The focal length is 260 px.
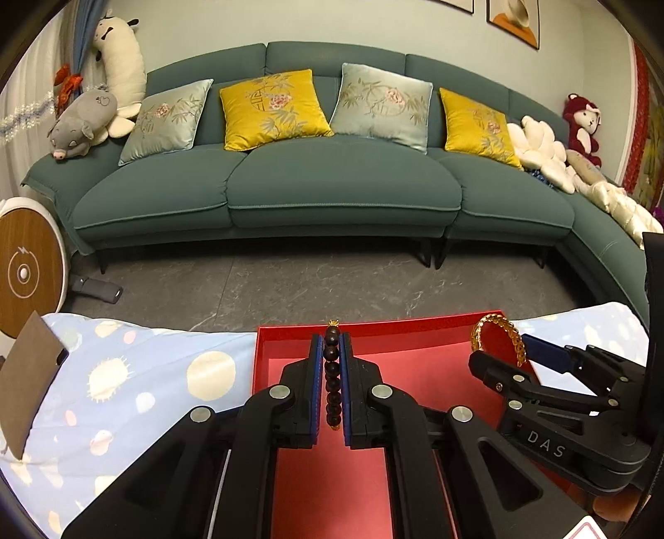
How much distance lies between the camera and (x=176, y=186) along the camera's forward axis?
24.44 inches

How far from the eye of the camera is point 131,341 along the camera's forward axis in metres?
0.219

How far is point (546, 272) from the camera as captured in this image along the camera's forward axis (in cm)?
99.9

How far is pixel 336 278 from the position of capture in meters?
0.888

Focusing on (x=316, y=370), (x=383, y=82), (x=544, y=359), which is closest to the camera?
(x=316, y=370)

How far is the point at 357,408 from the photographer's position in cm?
7.1

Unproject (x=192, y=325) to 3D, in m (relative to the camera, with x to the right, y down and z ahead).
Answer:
(-0.437, 0.145, 0.704)

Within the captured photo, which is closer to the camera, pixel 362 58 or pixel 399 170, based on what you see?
pixel 399 170

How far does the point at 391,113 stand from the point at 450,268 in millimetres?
675

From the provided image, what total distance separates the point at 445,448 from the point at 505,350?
0.176m

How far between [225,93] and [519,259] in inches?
62.61

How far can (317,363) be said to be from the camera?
0.309 ft

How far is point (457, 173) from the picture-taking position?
2.486 feet

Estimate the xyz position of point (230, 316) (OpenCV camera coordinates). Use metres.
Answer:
(-0.318, 0.116, 0.744)

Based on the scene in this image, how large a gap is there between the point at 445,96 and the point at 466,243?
749mm

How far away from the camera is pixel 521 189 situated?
73.8cm

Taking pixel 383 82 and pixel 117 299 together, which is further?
pixel 383 82

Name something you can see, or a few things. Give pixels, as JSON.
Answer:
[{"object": "bead bracelet", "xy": [332, 373]}]
